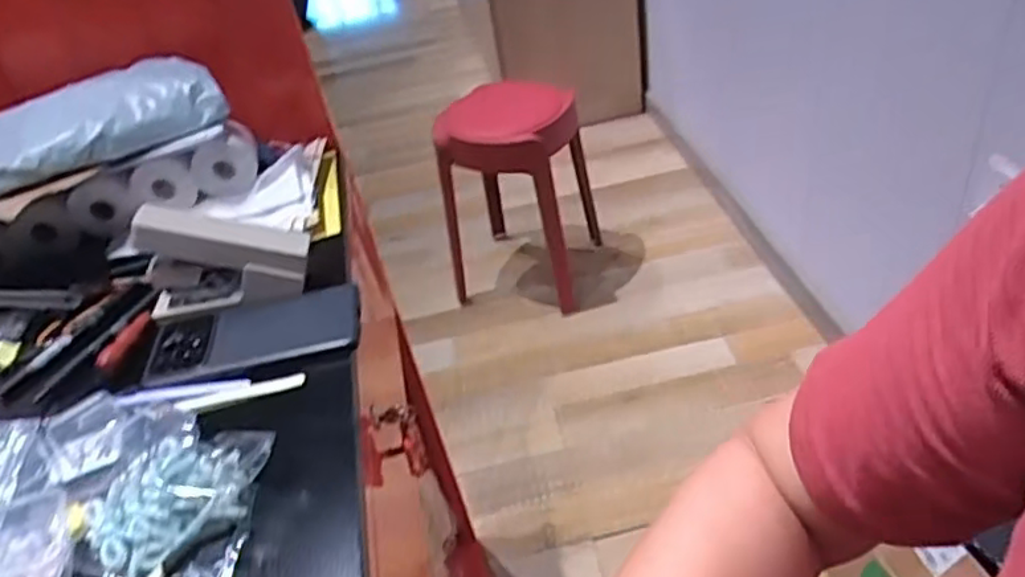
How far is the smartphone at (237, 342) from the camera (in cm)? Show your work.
Edges: (148, 360), (358, 312)
True size parallel to the image plane: about 16.5 cm
Size in pixels = sqrt((358 - 148)^2 + (360 - 312)^2) = 215 px
Focal length: about 740 px
Distance from the camera = focal length * true size / size in pixels = 740 * 16.5 / 215 = 56.8 cm
